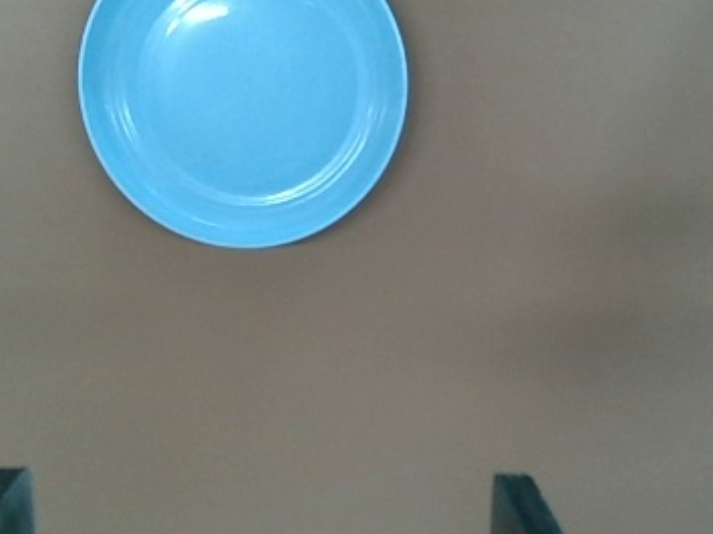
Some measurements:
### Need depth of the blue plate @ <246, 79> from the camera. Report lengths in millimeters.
475 mm.

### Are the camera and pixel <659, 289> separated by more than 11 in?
Yep.

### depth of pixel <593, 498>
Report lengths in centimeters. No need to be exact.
55 cm.

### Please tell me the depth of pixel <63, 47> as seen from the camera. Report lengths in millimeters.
478 mm.

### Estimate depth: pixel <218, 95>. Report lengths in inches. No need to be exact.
19 in.

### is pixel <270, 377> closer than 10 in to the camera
Nope.

